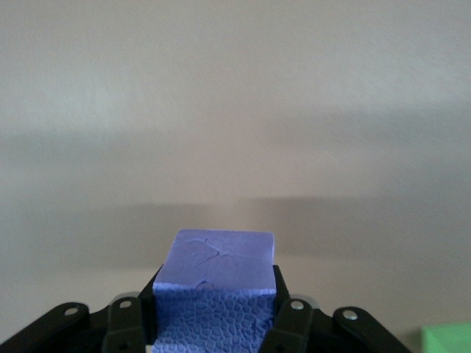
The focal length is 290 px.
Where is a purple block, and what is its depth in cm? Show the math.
Pixel: (215, 286)
Edges: (154, 291), (275, 291)
Span in the image = 275 - 154 = 121 px
True span: about 5.2 cm
Distance = focal length * true span / span in the image = 290 * 5.2 / 121 = 12.5 cm
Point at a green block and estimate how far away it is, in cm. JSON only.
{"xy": [450, 337], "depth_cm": 28.0}
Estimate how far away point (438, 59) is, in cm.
24.5
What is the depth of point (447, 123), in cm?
25.6
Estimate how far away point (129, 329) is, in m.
0.093
